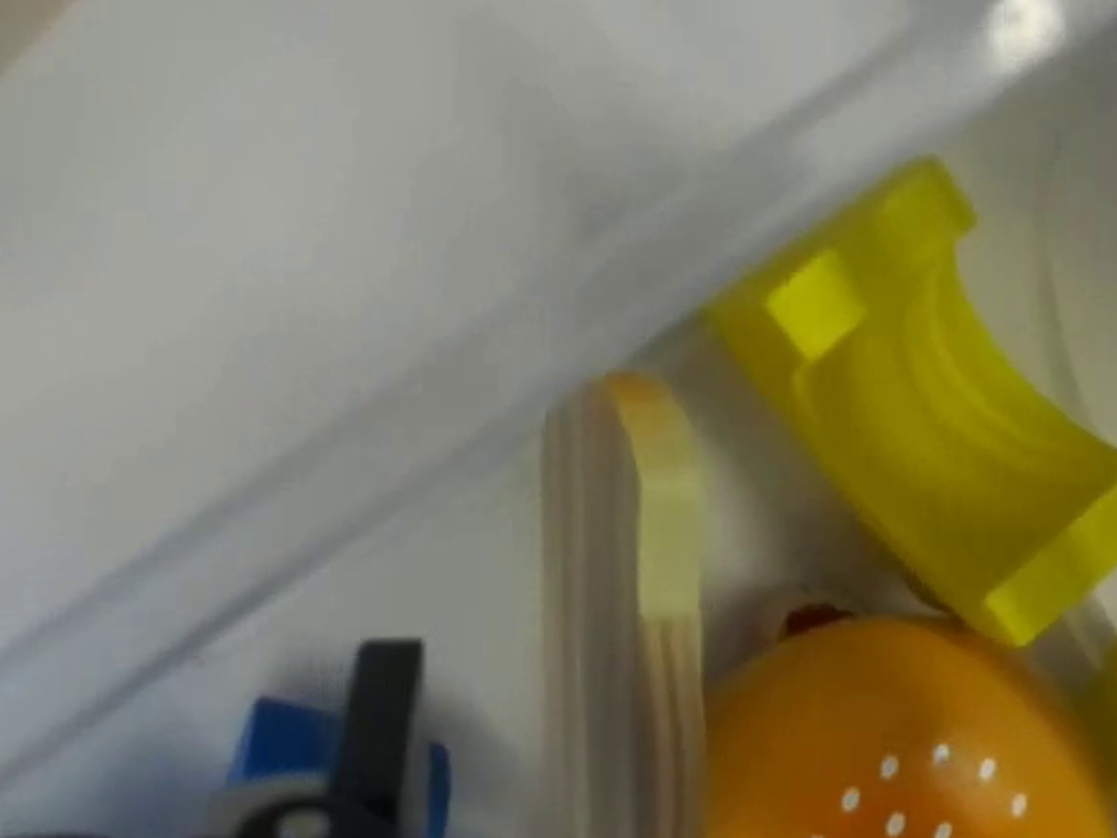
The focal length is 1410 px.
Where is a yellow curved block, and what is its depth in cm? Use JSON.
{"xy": [1012, 507], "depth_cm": 19.7}
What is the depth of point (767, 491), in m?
0.21
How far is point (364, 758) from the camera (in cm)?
13.0
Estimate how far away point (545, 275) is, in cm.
20.1
